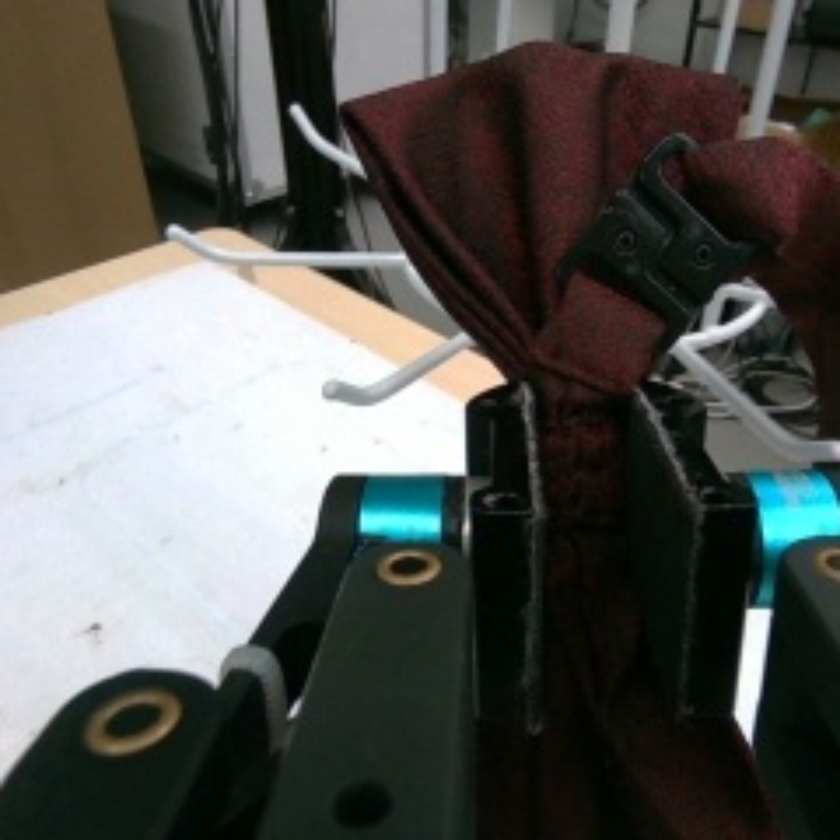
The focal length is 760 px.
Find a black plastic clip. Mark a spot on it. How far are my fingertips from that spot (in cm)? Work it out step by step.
Where the fingertips would meet: at (559, 463), depth ≈ 11.2 cm
Black plastic clip: at (652, 250), depth ≈ 10.7 cm
Forward = object depth − fingertip depth = 10.7 − 11.2 = -0.5 cm
Right of the fingertips ≈ 1.3 cm
Down from the fingertips ≈ -3.0 cm
Total distance = √(forward² + right² + down²) = √((-0.5)² + 1.3² + (-3.0)²) = 3.3 cm
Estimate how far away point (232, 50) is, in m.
1.728
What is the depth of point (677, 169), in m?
0.106
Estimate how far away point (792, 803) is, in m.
0.068
